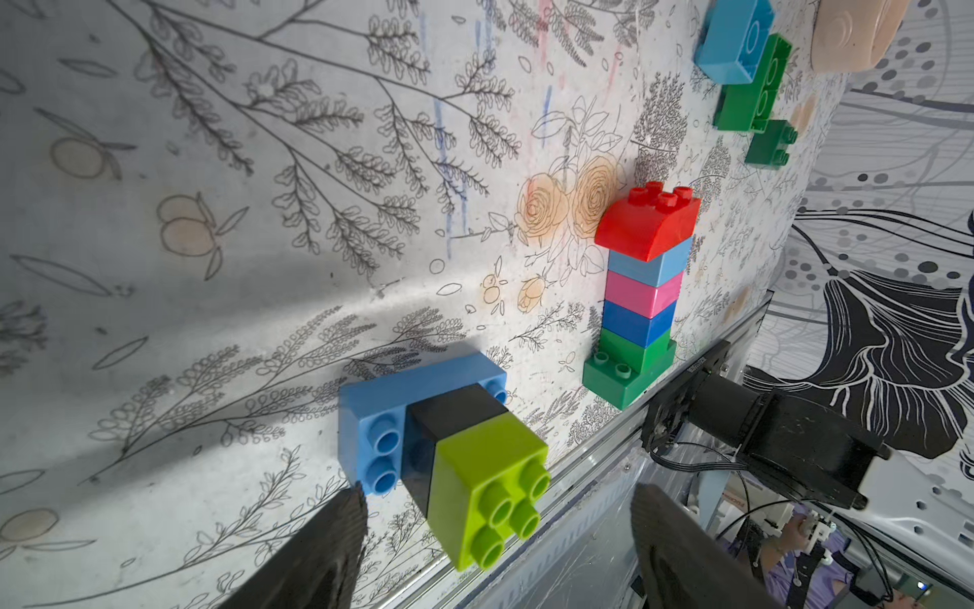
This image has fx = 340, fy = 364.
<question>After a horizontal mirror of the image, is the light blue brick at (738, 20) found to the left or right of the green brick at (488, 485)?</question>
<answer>left</answer>
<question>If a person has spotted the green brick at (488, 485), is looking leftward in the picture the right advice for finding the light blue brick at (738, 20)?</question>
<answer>no</answer>
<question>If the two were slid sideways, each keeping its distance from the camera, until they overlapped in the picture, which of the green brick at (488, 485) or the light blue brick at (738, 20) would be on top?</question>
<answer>the green brick</answer>
